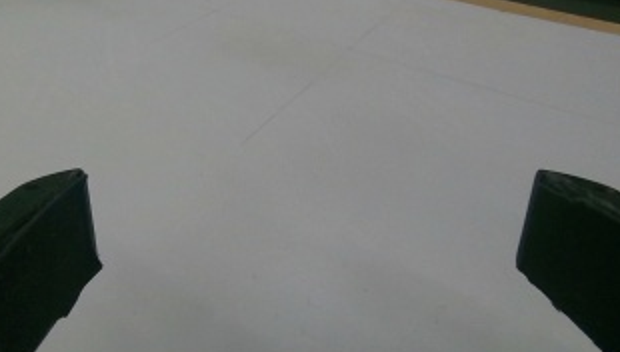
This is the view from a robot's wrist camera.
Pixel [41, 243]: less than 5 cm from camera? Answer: no
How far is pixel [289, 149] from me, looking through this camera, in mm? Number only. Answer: 221
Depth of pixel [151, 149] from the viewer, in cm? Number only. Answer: 21.0
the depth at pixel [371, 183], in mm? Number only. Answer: 208
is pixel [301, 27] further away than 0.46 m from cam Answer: no
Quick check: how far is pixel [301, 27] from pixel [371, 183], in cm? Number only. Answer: 17.8
